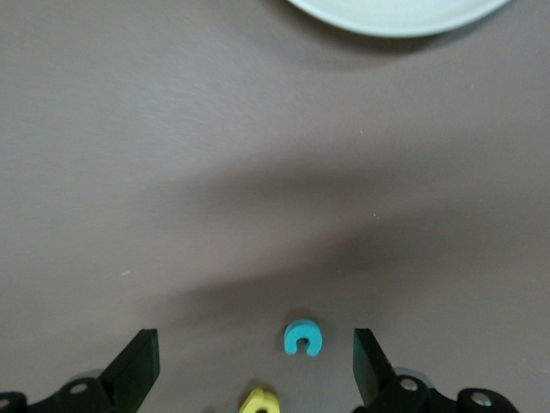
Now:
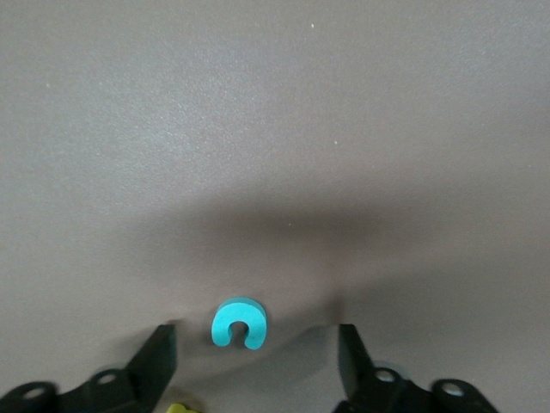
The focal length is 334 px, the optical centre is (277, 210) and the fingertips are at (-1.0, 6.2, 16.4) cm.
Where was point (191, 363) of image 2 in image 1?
[269, 362]
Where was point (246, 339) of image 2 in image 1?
[307, 348]
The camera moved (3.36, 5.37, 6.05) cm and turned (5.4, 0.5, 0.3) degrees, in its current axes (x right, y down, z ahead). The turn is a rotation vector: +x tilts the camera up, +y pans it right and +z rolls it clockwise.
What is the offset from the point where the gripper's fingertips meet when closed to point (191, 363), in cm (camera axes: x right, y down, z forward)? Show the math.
In image 1: (269, 362)
Lens distortion: small
Corrected for the turn = (269, 362) rotated by (-5.4, -0.5, -0.3) degrees = (267, 402)
Parallax in x = 267 − 191 = 76 px
Pixels from centre = 267 − 277 = -10 px
Depth = (focal length × move right − pixels from centre × move ahead) ÷ parallax = (334 × 3.36 − (-10) × 6.05) ÷ 76 = (1122.24 − (-60.5)) ÷ 76 = 1182.74 ÷ 76 = 15.6 cm
Right of the camera = (x − centre x) × depth ÷ focal length = (191 − 277) × 15.6 ÷ 334 = -4.0 cm
Down from the camera = (y − centre y) × depth ÷ focal length = (363 − 210) × 15.6 ÷ 334 = 7.1 cm
Offset = (right, down, depth) − fingertips = (-4.0, 7.1, 15.6) − (-1.0, 6.2, 16.4) = (-3.0, 0.9, -0.8) cm
Is that point where the fingertips would close? maybe
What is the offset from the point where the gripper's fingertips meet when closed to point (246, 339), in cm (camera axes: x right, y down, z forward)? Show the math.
In image 1: (307, 348)
Lens distortion: small
Corrected for the turn = (307, 348) rotated by (-5.4, -0.5, -0.3) degrees = (306, 386)
Parallax in x = 306 − 246 = 60 px
Pixels from centre = 306 − 277 = 29 px
Depth = (focal length × move right − pixels from centre × move ahead) ÷ parallax = (334 × 3.36 − 29 × 6.05) ÷ 60 = (1122.24 − 175.45) ÷ 60 = 946.79 ÷ 60 = 15.8 cm
Right of the camera = (x − centre x) × depth ÷ focal length = (246 − 277) × 15.8 ÷ 334 = -1.5 cm
Down from the camera = (y − centre y) × depth ÷ focal length = (339 − 210) × 15.8 ÷ 334 = 6.1 cm
Offset = (right, down, depth) − fingertips = (-1.5, 6.1, 15.8) − (-1.0, 6.2, 16.4) = (-0.5, -0.1, -0.6) cm
Is that point where the fingertips would close? yes
